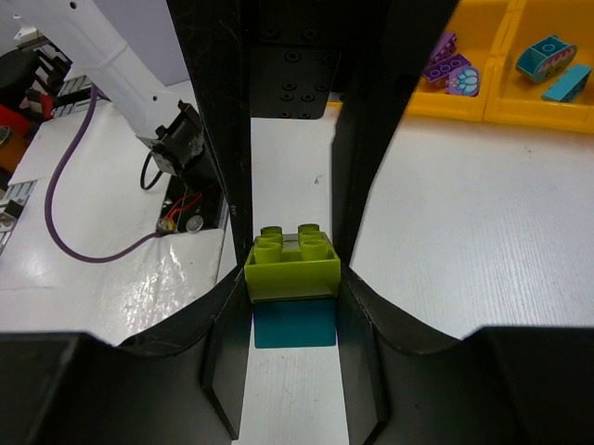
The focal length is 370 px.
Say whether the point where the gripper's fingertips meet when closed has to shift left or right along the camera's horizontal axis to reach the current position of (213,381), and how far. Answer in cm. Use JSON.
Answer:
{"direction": "left", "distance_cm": 1.8}

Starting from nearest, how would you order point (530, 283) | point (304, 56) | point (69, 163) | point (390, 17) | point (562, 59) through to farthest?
1. point (390, 17)
2. point (304, 56)
3. point (530, 283)
4. point (562, 59)
5. point (69, 163)

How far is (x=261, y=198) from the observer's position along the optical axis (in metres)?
0.553

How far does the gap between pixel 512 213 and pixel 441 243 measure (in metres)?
0.086

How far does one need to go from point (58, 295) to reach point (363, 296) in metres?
0.642

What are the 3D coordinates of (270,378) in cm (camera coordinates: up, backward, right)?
(-17.8, -41.0, -2.6)

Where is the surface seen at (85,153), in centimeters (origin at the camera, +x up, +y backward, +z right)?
(14.6, -78.4, -45.0)

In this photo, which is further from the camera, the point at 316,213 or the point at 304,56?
the point at 316,213

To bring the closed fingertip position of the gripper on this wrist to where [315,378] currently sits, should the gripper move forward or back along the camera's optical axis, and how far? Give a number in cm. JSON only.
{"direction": "forward", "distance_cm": 24.6}

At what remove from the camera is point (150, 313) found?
20.11 inches

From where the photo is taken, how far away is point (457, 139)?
49.0 cm

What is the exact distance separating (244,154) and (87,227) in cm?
63.3

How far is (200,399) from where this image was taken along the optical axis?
7.1 centimetres

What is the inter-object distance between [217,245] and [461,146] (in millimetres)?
363

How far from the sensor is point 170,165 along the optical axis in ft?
1.665

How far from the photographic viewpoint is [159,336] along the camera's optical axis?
0.251 ft

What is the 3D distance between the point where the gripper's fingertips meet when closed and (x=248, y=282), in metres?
0.031

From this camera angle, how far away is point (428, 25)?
109 millimetres

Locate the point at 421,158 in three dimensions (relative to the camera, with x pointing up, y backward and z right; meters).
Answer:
(0.085, -0.494, 0.173)

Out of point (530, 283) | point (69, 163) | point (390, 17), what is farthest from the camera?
point (69, 163)

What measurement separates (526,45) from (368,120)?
0.532m

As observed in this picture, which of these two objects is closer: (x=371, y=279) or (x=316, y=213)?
(x=371, y=279)

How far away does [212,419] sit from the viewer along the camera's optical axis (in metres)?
0.079

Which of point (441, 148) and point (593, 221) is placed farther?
point (441, 148)

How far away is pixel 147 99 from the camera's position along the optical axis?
44.2 cm

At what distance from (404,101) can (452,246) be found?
1.095 ft

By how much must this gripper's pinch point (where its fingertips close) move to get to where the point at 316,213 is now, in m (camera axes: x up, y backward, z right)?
(0.031, -0.357, 0.030)
